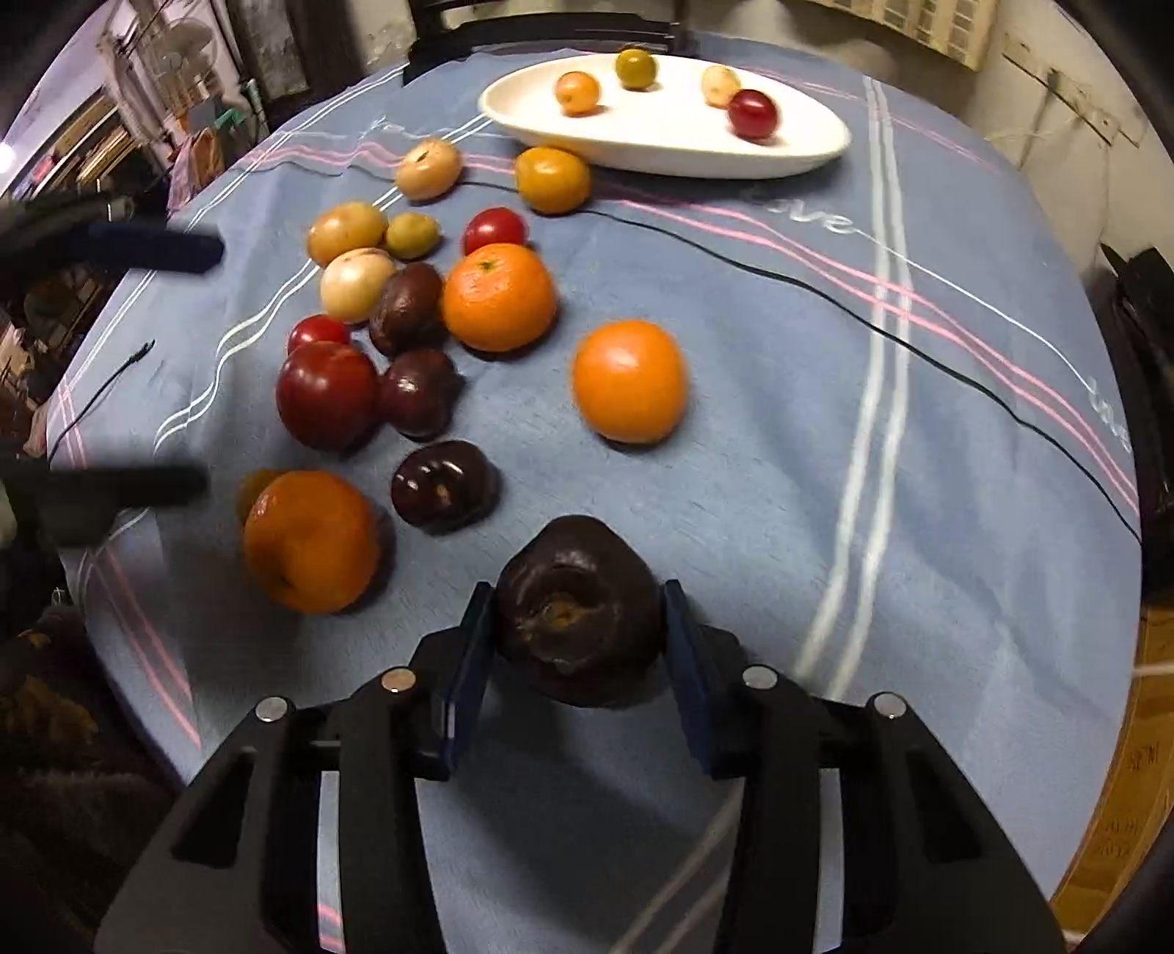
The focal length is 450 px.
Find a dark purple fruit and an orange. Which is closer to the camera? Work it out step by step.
Dark purple fruit: at (580, 630), depth ≈ 10.0 cm
Orange: at (629, 376), depth ≈ 12.7 cm
Comparison: 10.0 < 12.7
Closer: dark purple fruit
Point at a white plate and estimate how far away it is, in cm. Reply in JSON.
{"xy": [662, 130], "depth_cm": 23.5}
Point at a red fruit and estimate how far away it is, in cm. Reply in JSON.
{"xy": [328, 385], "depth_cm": 13.6}
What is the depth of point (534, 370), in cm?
16.7
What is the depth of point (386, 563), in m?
0.141
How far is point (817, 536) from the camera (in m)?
0.131
